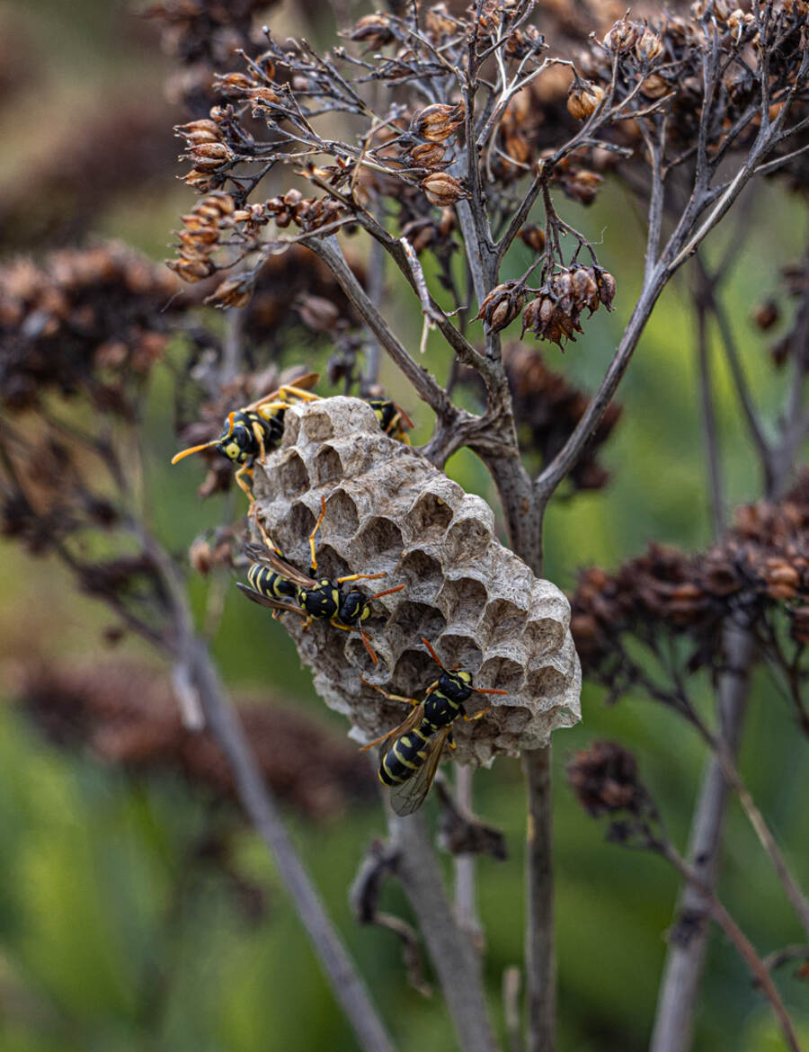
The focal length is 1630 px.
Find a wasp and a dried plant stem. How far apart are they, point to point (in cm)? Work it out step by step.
Wasp: at (423, 735), depth: about 14.6 cm
Dried plant stem: at (708, 416), depth: about 22.7 cm
Gap across the image: about 5.3 cm
Depth gap = 22.7 - 14.6 = 8.1 cm
Total distance = sqrt(gap across the image^2 + depth gap^2) = sqrt(5.3^2 + 8.1^2) = 9.7 cm
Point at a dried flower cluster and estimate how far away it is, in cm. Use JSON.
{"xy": [554, 414], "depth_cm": 22.0}
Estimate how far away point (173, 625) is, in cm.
23.5
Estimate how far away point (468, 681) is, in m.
0.144
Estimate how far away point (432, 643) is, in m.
0.147
